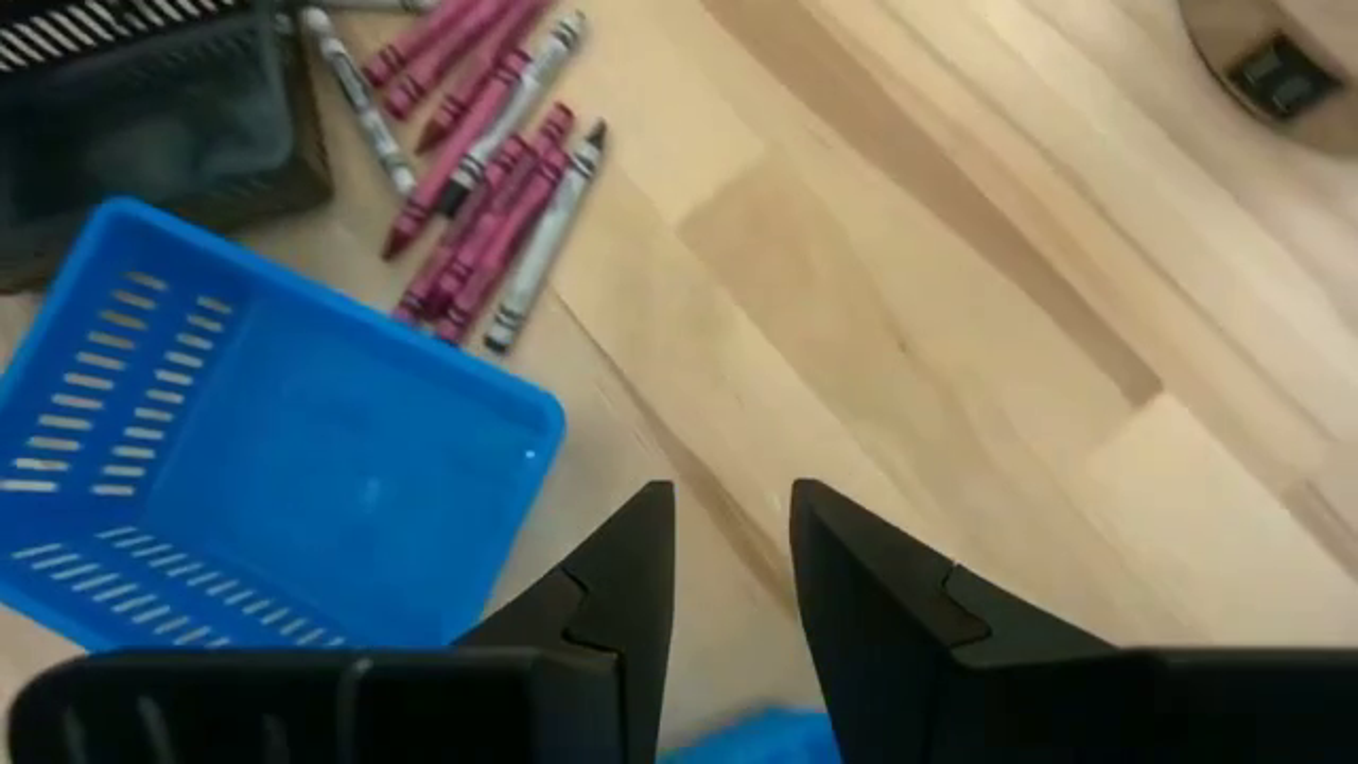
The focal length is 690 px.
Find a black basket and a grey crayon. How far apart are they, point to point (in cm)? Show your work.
Black basket: pixel (158, 98), depth ≈ 26.4 cm
Grey crayon: pixel (563, 211), depth ≈ 24.2 cm
Gap across the image ≈ 16.9 cm
Depth gap = 26.4 - 24.2 = 2.2 cm
Straight-line distance = sqrt(gap across the image^2 + depth gap^2) = sqrt(16.9^2 + 2.2^2) = 17.0 cm
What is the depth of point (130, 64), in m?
0.265
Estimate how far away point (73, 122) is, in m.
0.264
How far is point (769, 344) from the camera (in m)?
0.239
